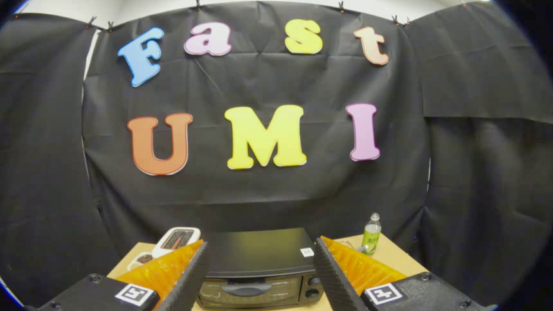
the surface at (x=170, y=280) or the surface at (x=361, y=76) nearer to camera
The surface at (x=170, y=280).
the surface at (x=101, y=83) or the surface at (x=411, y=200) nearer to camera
The surface at (x=101, y=83).
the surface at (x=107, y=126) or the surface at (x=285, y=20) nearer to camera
The surface at (x=107, y=126).
